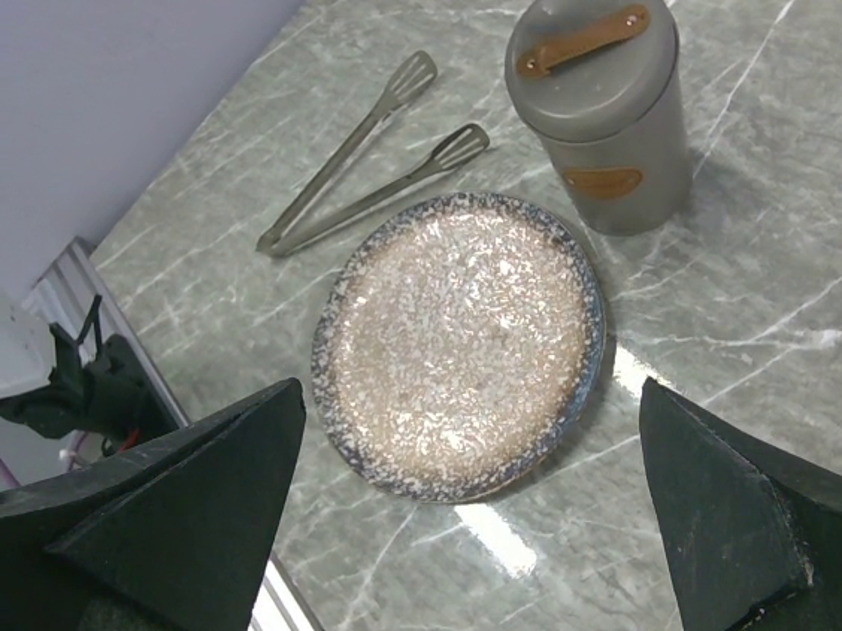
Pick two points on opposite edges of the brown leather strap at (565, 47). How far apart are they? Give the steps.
Actual size ~ 8.4 cm
Edge pixels: (516, 69), (648, 12)
Size in the image = sqrt((648 - 516)**2 + (69 - 12)**2) = 144 px
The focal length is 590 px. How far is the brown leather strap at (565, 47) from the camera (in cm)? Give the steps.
Depth = focal length * actual size / size in the image = 590 * 8.4 / 144 = 34.4 cm
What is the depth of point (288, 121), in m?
0.701
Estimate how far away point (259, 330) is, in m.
0.615
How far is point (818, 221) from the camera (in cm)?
43.9
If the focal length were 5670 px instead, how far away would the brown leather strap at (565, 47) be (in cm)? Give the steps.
Depth = focal length * actual size / size in the image = 5670 * 8.4 / 144 = 330.8 cm
